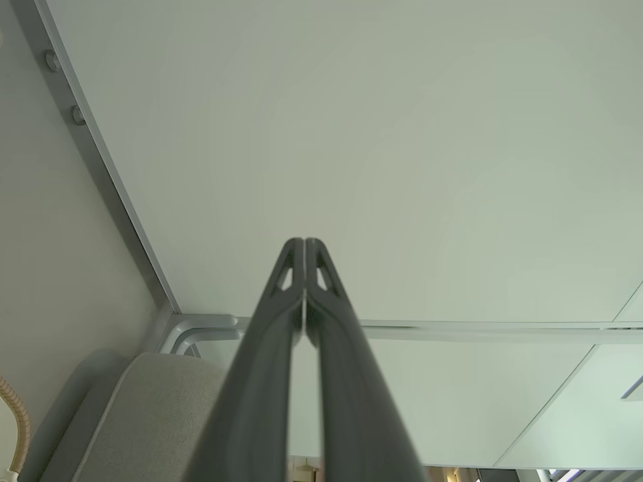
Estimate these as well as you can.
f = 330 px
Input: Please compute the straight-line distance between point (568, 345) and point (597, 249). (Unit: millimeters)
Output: 325mm
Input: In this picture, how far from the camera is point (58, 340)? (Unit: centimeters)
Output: 54.9cm
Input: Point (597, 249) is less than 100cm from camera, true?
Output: Yes
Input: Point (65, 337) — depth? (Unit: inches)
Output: 22.2in
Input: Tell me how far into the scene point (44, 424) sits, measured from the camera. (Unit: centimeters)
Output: 51.3cm
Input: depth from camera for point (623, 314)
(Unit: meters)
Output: 0.772m
